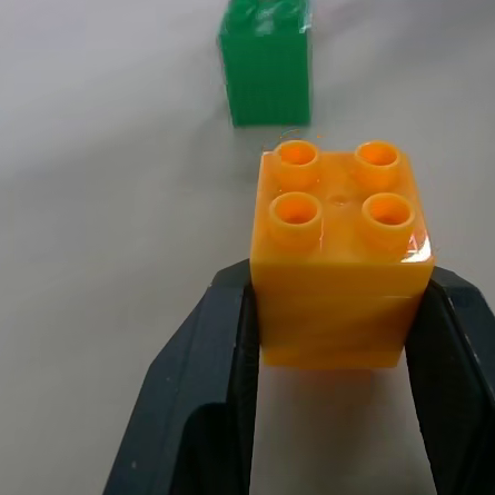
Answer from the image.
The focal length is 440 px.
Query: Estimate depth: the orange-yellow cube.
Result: Somewhere near 0.076 m.
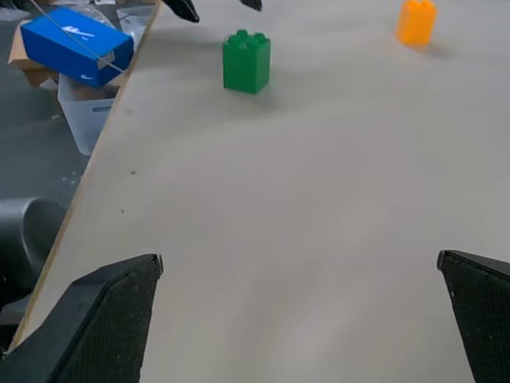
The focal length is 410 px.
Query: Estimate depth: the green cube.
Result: Somewhere near 0.325 m.
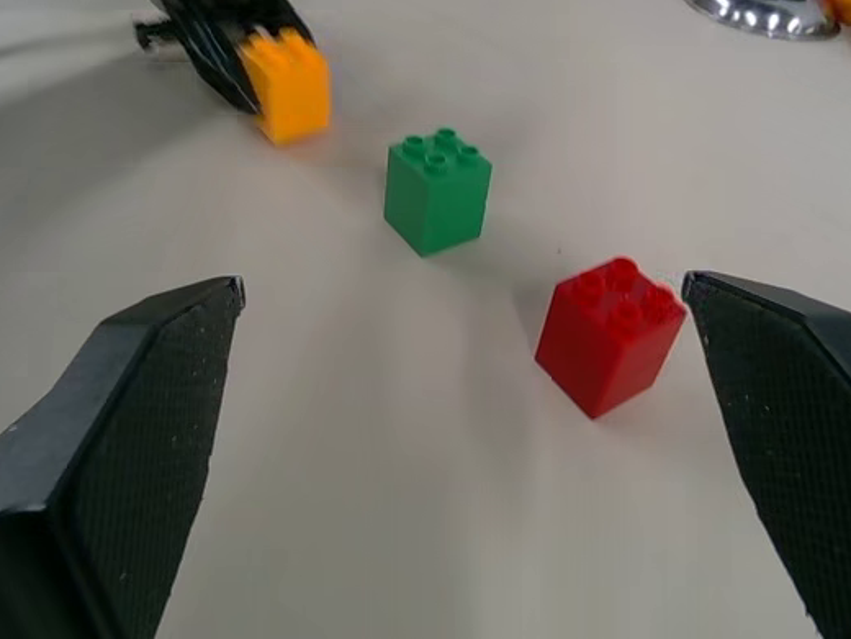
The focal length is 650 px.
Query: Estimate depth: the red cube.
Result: Somewhere near 0.190 m.
